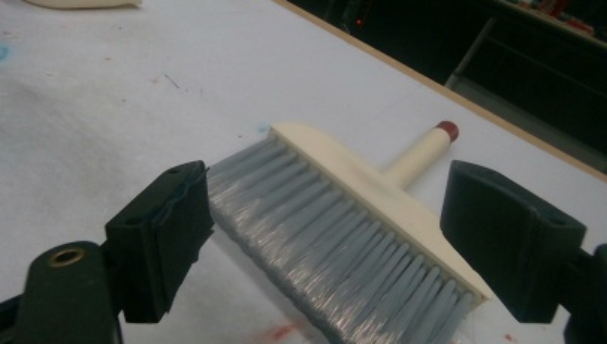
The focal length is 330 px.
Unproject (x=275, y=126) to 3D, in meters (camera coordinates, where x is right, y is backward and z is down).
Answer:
(-0.019, -0.218, -0.031)

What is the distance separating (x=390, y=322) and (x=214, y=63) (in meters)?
0.261

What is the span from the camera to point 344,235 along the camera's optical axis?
0.568 feet

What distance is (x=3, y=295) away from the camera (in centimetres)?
11.7

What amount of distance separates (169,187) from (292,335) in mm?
97

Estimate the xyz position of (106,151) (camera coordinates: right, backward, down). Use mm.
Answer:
(-115, -187, -12)

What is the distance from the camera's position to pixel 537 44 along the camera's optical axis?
135.1cm

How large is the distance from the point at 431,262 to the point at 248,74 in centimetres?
22.9

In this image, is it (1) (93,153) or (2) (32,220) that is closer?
(2) (32,220)

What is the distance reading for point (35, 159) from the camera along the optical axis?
0.554ft

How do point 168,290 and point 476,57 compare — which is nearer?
point 168,290

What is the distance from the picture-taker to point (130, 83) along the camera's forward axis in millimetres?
243

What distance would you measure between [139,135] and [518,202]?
8.00 inches

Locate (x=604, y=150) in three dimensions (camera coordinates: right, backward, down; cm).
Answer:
(126.7, -137.2, -9.2)

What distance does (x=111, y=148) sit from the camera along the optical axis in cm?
18.9

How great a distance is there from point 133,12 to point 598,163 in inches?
70.30

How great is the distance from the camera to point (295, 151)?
0.688 feet

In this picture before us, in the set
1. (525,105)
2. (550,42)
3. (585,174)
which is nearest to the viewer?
(585,174)

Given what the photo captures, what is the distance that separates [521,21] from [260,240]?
1113mm

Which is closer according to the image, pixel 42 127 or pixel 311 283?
pixel 311 283

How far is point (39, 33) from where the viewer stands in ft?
0.835

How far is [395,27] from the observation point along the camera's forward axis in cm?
184.1

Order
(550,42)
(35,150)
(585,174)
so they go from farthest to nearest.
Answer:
(550,42)
(585,174)
(35,150)
